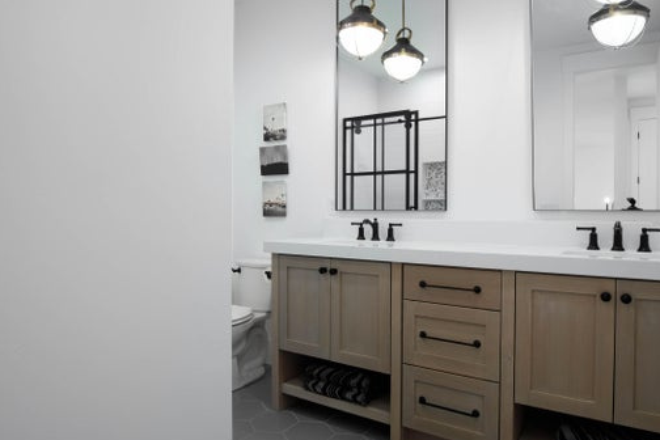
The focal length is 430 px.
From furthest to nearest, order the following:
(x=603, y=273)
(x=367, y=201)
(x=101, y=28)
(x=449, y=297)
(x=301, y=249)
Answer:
(x=367, y=201) → (x=301, y=249) → (x=449, y=297) → (x=603, y=273) → (x=101, y=28)

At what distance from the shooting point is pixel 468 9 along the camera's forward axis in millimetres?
2372

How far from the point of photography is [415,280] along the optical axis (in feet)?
6.36

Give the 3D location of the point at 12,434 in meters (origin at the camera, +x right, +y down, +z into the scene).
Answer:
(-0.59, 0.40, 0.85)

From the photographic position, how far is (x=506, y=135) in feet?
7.40

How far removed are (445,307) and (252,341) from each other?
5.22 feet

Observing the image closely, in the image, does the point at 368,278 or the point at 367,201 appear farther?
the point at 367,201

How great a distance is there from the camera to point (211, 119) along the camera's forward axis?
1200 millimetres

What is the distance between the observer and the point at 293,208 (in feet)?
10.2

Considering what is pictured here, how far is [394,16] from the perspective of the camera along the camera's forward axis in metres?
2.61

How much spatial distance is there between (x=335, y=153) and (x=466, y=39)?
107 centimetres

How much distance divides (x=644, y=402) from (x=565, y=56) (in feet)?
5.26

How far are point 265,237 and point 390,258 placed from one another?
1.51m

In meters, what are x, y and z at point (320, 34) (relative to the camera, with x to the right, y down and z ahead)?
(-0.06, -1.29, 2.96)

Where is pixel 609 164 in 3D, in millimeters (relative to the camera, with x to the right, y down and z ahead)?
(1363, -271, 1985)

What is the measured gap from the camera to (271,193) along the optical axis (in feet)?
10.6

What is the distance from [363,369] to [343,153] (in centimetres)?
136

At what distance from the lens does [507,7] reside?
2239 millimetres

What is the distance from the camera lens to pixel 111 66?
984mm

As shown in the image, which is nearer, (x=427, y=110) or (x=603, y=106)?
(x=603, y=106)

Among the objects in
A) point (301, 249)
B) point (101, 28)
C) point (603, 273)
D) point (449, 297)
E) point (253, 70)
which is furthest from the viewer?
point (253, 70)

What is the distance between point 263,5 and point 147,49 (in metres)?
2.56

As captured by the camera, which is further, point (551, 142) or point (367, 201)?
point (367, 201)
